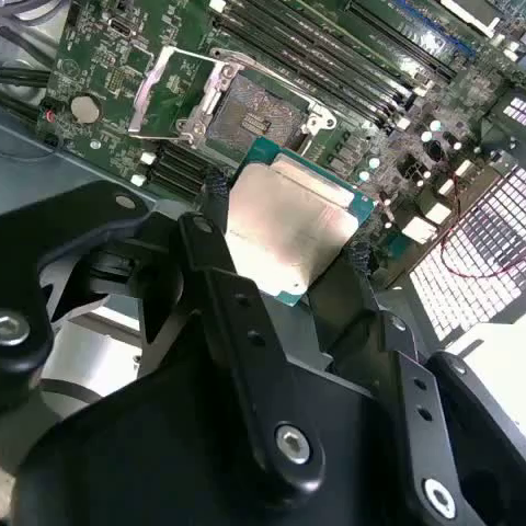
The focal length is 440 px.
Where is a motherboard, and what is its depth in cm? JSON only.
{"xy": [377, 90], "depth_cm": 30.2}
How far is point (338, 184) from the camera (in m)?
0.142
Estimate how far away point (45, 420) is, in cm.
6.3
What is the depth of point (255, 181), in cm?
13.6
